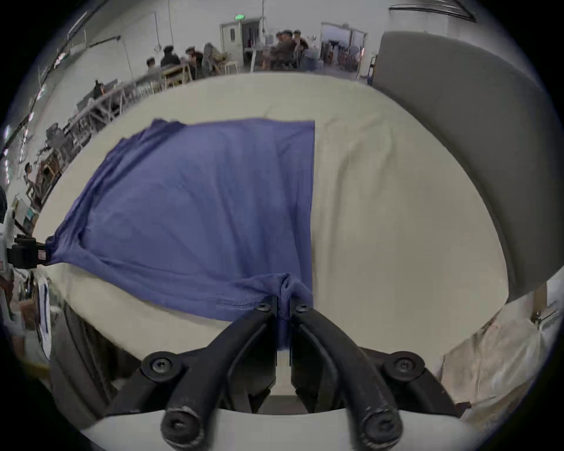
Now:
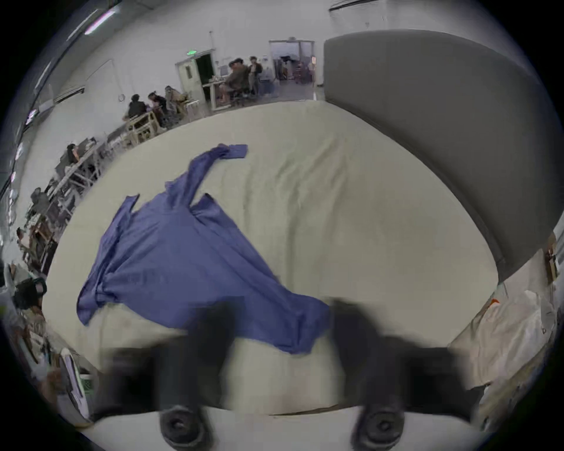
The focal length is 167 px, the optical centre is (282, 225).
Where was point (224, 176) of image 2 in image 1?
[264, 115]
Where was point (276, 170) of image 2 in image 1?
[321, 121]
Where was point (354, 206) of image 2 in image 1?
[399, 173]
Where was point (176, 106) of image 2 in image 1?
[213, 64]
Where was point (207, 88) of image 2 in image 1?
[249, 53]
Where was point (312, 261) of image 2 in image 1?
[357, 208]
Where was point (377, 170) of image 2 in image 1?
[420, 154]
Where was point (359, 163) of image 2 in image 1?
[403, 142]
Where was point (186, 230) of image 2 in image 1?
[212, 150]
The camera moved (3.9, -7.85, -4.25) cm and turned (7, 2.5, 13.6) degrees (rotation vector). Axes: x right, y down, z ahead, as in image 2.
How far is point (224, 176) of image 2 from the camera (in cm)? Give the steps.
Match in image 1: (264, 115)
Lens distortion: too large to triangulate
Depth ≈ 43.6 cm
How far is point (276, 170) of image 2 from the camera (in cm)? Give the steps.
Match in image 1: (321, 121)
Lens distortion: too large to triangulate
Depth ≈ 42.9 cm
